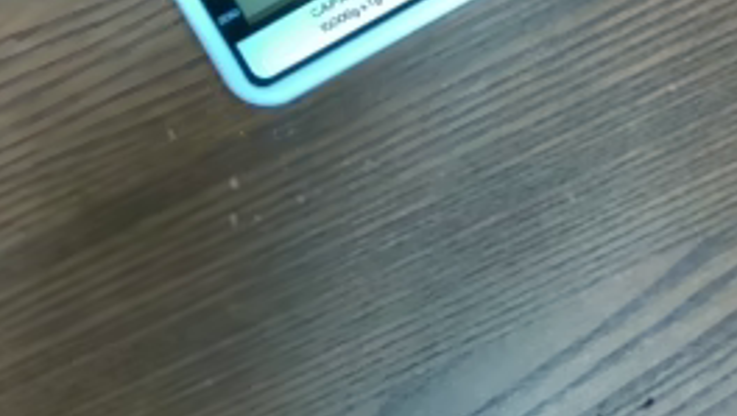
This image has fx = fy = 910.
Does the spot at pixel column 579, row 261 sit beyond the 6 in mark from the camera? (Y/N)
Y
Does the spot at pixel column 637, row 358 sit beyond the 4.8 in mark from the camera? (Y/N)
Y
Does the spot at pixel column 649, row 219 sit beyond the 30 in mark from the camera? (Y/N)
N
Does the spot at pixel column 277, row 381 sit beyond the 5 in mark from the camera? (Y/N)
Y
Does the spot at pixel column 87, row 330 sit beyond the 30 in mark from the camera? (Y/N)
N
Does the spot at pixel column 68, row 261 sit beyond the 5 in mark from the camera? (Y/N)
Y
